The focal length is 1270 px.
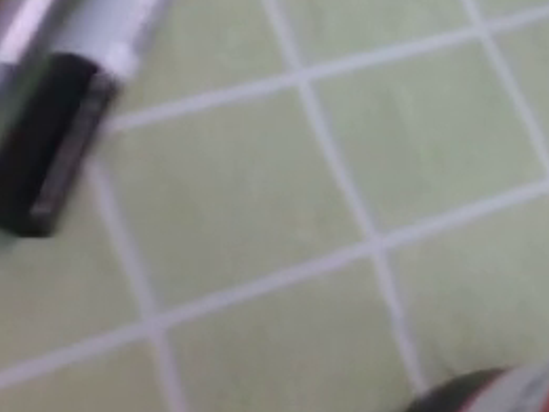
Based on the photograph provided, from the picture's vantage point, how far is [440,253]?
261 mm

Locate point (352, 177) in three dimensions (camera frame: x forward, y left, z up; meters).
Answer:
(0.260, -0.016, 0.006)

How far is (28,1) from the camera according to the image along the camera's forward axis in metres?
0.24

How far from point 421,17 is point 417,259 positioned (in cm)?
5.6

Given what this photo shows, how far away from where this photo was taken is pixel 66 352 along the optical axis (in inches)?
9.03

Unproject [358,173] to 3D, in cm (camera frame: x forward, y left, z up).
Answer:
(26.1, -1.7, 0.7)

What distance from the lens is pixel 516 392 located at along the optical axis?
0.20 meters

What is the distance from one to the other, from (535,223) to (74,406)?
10.6cm

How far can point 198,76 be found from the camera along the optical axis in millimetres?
255

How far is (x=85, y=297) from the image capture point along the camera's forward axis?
23.3 centimetres

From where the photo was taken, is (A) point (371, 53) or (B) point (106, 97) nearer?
(B) point (106, 97)

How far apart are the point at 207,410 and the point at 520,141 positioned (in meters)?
0.09

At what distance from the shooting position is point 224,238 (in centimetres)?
24.6

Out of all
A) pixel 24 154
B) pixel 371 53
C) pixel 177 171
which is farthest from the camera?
pixel 371 53

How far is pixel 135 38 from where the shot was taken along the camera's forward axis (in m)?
0.24

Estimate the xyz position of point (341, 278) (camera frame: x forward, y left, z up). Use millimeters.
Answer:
(252, -13, -14)

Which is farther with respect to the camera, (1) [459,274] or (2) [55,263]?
(1) [459,274]

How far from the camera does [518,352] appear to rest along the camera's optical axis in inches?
10.28

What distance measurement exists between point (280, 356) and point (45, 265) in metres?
0.05

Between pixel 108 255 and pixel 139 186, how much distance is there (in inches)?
0.59

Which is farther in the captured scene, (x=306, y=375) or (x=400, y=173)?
(x=400, y=173)

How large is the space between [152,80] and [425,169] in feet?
0.20

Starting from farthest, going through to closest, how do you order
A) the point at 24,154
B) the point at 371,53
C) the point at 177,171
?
1. the point at 371,53
2. the point at 177,171
3. the point at 24,154
